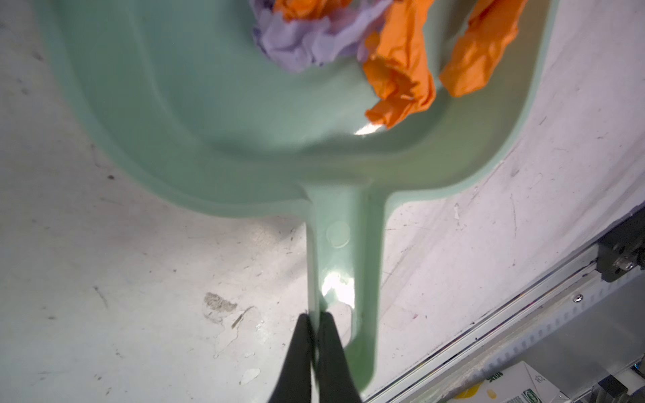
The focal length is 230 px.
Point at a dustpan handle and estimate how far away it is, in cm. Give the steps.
Pixel: (346, 221)
Edges: (308, 287), (379, 287)
Apparent span = 379 − 308 = 71 px
Physical span ≈ 2.7 cm
Distance = focal length × physical span / apparent span = 230 × 2.7 / 71 = 8.7 cm
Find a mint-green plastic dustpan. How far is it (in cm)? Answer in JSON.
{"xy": [240, 139], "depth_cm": 8.8}
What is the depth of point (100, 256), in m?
0.096
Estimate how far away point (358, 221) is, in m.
0.084
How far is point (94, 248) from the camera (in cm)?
9.4
